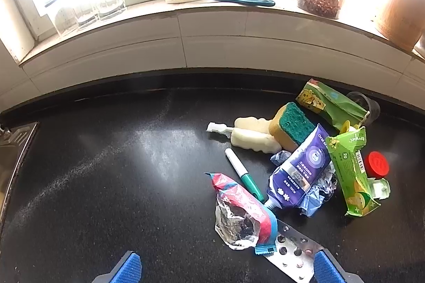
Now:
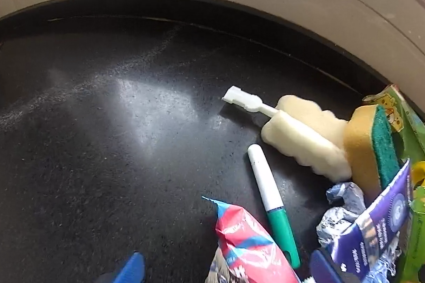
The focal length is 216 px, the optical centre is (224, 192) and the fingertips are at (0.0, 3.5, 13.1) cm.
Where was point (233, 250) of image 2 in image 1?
[221, 191]
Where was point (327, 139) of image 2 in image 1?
[263, 132]
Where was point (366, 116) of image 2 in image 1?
[279, 113]
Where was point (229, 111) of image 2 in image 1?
[213, 136]
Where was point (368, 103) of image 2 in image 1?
[298, 99]
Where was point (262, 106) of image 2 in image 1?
[226, 128]
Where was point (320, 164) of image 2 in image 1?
[263, 147]
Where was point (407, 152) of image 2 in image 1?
[335, 119]
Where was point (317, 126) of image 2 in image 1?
[256, 128]
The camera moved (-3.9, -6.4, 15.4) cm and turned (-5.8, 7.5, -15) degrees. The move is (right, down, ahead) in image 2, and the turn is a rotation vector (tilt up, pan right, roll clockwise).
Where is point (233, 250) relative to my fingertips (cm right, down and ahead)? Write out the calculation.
In image 1: (221, 191)
Lens distortion: small
With the camera's turn undone = (221, 191) rotated by (5.8, -7.5, 15) degrees = (196, 165)
Parallax in y = 165 - 250 = -85 px
Pixels from centre = 165 - 192 = -27 px
Depth = (focal length × move down - pixels from centre × move ahead) / parallax = (216 × (-6.4) - (-27) × 15.4) / (-85) = (-1382.4 - (-415.8)) / (-85) = -966.6 / (-85) = 11.4 cm
Right of the camera = (x - centre x) × depth / focal length = (233 - 224) × 11.4 / 216 = 0.5 cm
Down from the camera = (y - centre y) × depth / focal length = (250 - 192) × 11.4 / 216 = 3.1 cm
Offset = (right, down, depth) - fingertips = (0.5, 3.1, 11.4) - (0.0, 3.5, 13.1) = (0.5, -0.4, -1.7) cm
Would closing now pinch that exact spot? yes
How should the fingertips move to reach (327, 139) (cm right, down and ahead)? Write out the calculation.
In image 1: (263, 132)
Lens distortion: too large to triangulate
Depth ≈ 15.0 cm
Right of the camera ≈ 8.0 cm
Down from the camera ≈ -4.1 cm
Offset = (right, down, depth) - fingertips = (8.0, -4.1, 15.0) - (0.0, 3.5, 13.1) = (8.0, -7.6, 1.9) cm
Would closing now pinch that exact spot? no
